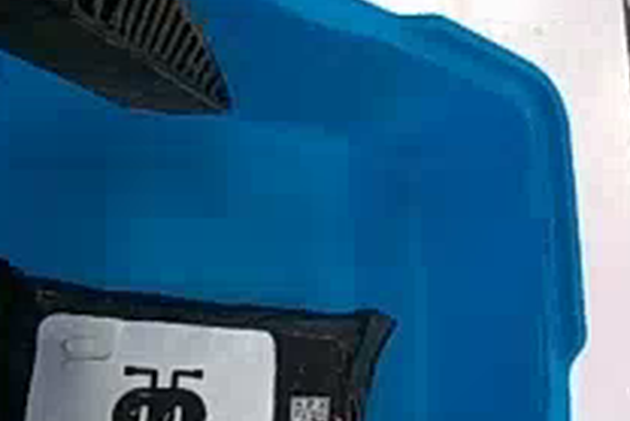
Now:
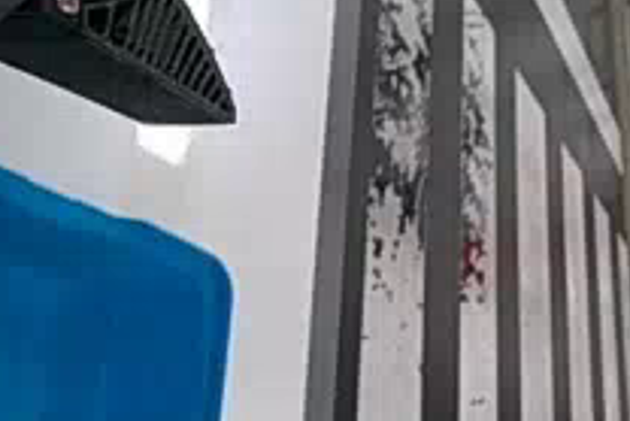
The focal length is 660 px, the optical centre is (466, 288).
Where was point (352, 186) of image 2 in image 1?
hidden
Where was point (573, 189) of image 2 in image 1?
out of view
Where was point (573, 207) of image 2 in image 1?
out of view
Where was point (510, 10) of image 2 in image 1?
out of view
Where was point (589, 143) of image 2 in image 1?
out of view
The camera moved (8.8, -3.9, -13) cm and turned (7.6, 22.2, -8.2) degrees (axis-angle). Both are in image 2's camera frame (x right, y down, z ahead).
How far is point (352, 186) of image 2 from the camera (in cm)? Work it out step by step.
Match in image 1: hidden, so can't triangulate
Estimated depth ~ 213.3 cm
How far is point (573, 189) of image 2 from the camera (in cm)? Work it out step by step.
Match in image 1: out of view, so can't triangulate
Estimated depth ~ 501.2 cm
